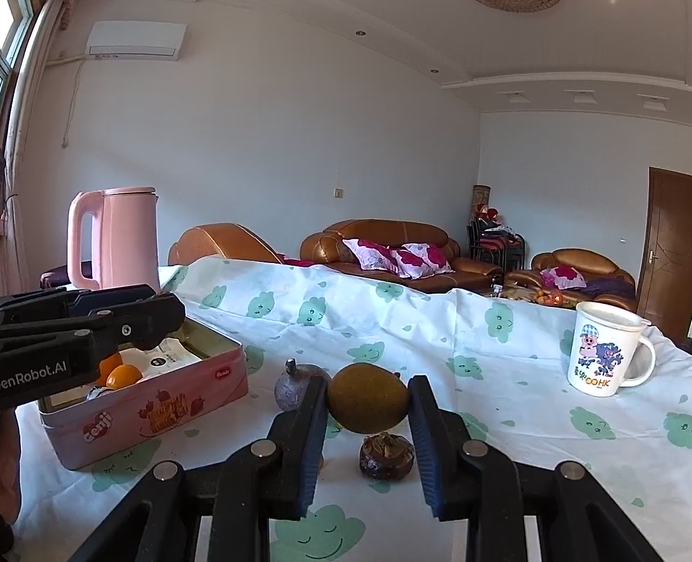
Question: Estimate the real-world distance between the spot at pixel 552,69 and the spot at pixel 469,229. (Unit: meters)
Answer: About 2.45 meters

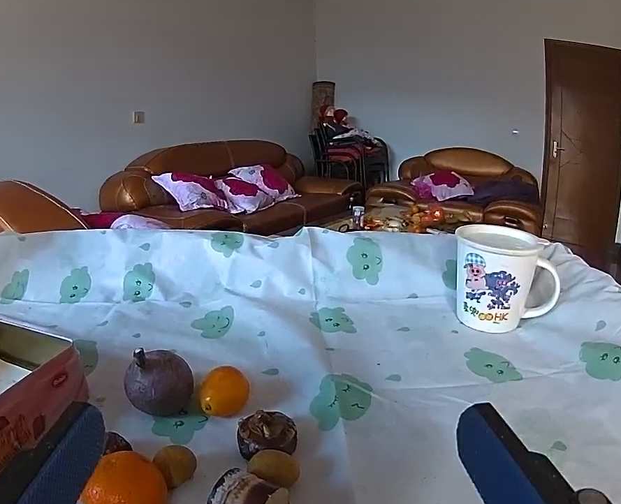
Question: Estimate the real-world distance between the spot at pixel 519,84 and the spot at pixel 169,120. (Unit: meters)
Answer: About 3.31 meters

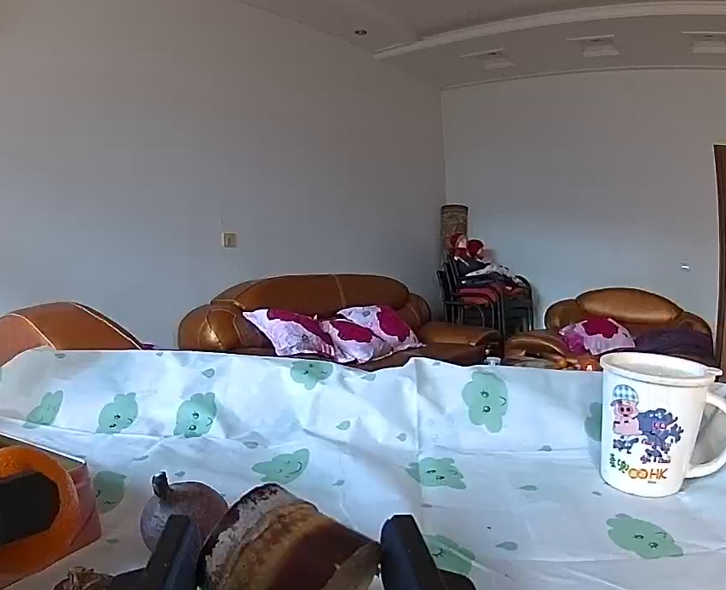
Question: Estimate the real-world distance between the spot at pixel 155,394 and the spot at pixel 712,545. (Unit: meters)
Answer: About 0.53 meters

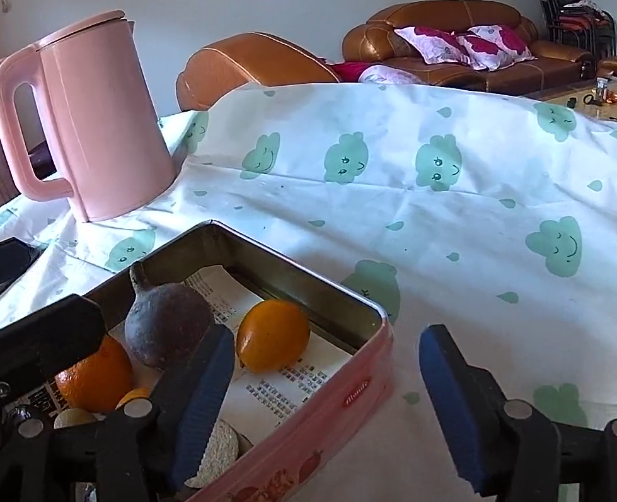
Question: Estimate the real-world distance between the spot at pixel 527,68 and the spot at pixel 137,40. (Unit: meters)
Answer: About 2.60 meters

